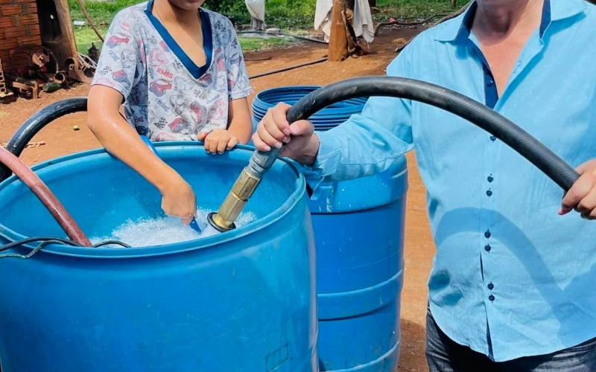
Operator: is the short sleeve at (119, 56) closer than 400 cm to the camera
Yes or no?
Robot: Yes
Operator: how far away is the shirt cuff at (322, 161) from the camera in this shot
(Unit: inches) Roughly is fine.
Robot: 78 in
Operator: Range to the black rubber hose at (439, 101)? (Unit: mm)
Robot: 1710 mm
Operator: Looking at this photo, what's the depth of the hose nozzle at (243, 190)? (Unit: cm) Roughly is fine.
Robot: 185 cm
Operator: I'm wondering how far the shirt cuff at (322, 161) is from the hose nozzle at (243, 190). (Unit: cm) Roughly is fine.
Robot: 21 cm
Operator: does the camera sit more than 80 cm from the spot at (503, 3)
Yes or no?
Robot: Yes
